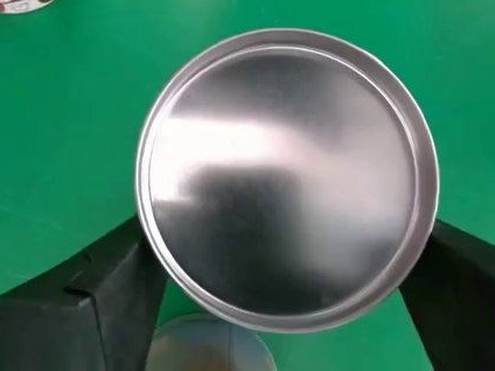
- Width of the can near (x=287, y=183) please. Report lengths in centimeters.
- 6.4cm
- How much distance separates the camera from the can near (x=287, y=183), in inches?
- 3.2in
